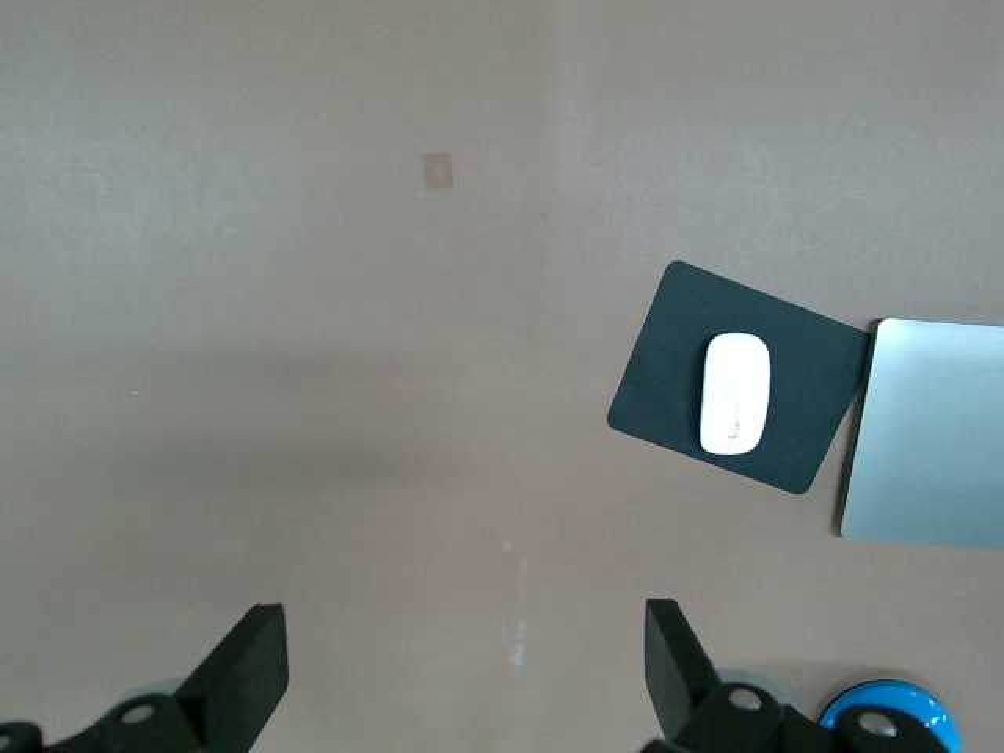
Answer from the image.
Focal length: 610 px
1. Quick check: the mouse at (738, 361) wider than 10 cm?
No
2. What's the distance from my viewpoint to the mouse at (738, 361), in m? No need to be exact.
0.53
